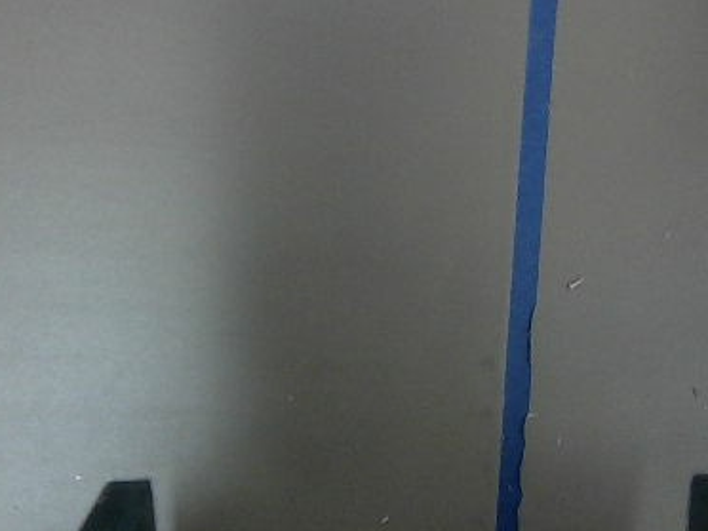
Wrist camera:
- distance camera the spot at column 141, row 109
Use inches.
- Roughly 12.7 in from the viewpoint.
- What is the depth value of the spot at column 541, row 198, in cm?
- The depth is 33.4 cm.
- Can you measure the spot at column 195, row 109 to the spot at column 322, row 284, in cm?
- That's roughly 7.9 cm.
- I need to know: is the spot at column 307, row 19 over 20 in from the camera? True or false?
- False
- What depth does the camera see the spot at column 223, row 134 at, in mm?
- Approximately 324 mm.
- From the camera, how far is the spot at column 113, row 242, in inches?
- Close to 12.8 in.
